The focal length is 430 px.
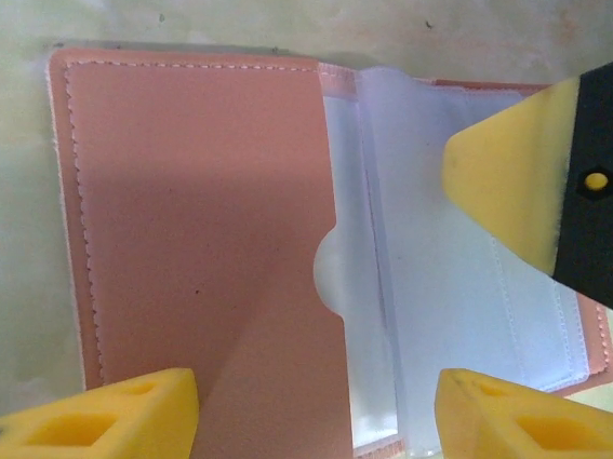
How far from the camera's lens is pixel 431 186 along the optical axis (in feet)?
0.397

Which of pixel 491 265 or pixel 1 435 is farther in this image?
pixel 491 265

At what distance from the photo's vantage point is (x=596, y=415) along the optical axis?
6.8 centimetres

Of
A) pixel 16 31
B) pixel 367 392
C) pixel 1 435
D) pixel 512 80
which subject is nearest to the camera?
pixel 1 435

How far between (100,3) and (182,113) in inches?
1.22

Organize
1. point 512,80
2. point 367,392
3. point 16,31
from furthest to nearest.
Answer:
1. point 512,80
2. point 367,392
3. point 16,31

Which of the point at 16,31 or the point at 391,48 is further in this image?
the point at 391,48

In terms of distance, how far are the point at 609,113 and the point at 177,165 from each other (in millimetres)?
83

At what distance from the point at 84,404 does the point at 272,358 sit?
0.041 m

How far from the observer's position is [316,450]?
0.337 ft

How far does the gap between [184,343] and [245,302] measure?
0.016m

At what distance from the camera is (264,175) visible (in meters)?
0.102

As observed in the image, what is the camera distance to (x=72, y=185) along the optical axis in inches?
3.50

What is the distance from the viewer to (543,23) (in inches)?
5.98

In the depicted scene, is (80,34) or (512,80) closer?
(80,34)

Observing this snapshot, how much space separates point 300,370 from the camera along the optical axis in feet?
0.333

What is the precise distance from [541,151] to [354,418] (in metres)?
0.077

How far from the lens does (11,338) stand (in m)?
0.086

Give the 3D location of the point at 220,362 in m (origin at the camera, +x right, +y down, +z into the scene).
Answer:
(-0.019, 0.030, 0.096)

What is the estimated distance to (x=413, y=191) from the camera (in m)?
0.118

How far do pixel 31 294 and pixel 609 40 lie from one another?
0.699 ft

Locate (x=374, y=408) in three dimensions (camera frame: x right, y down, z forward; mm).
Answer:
(18, 47, 111)

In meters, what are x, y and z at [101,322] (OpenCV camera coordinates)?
(-0.043, 0.020, 0.089)
